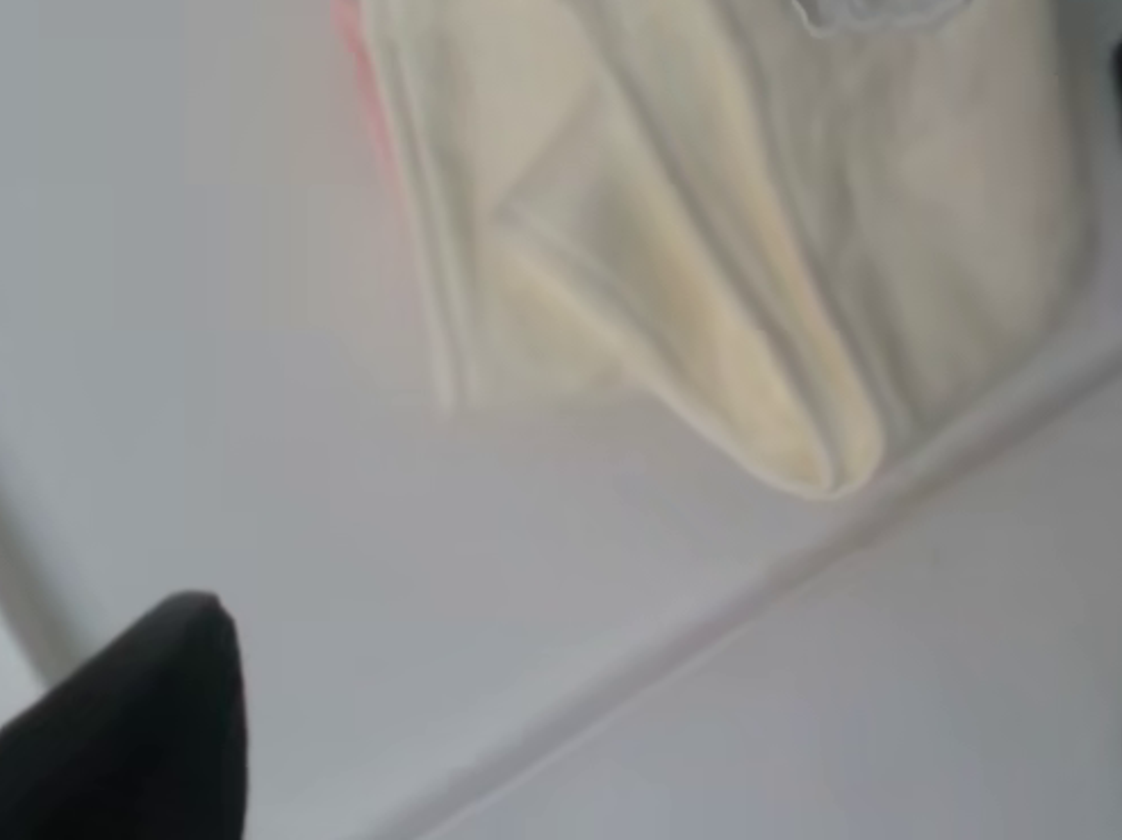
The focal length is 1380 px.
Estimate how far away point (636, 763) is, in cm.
34.0
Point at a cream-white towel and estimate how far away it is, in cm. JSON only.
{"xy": [736, 155], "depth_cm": 27.9}
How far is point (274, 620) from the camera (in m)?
0.314
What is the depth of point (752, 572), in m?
0.355
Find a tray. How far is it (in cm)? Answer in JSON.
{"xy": [169, 317], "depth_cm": 31.2}
